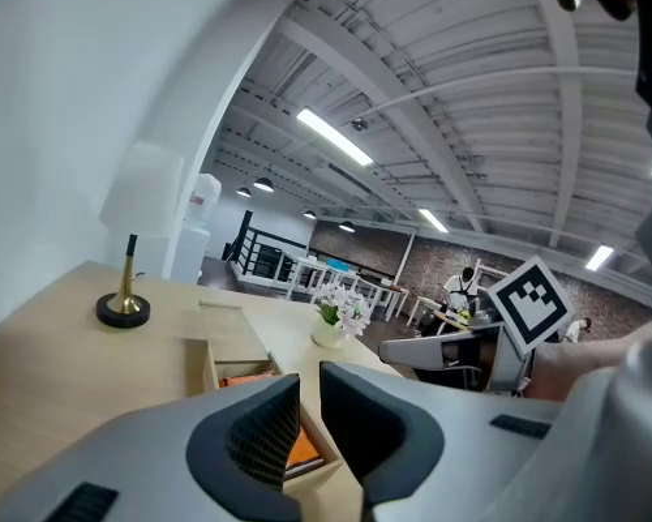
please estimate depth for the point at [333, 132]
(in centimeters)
202.4

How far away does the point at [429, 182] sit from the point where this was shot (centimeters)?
334.8

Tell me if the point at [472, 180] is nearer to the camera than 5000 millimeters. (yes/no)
Yes

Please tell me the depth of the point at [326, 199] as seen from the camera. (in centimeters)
516.0

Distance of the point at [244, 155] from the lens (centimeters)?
443.0

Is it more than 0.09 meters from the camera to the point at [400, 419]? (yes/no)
No

